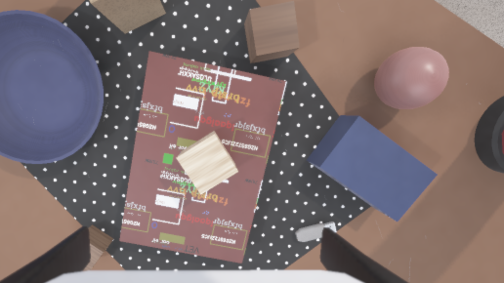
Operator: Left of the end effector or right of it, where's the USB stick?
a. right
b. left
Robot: a
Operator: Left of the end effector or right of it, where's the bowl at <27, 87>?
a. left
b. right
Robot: a
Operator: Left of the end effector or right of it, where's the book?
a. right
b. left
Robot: b
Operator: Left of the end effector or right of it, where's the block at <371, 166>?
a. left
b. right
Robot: b
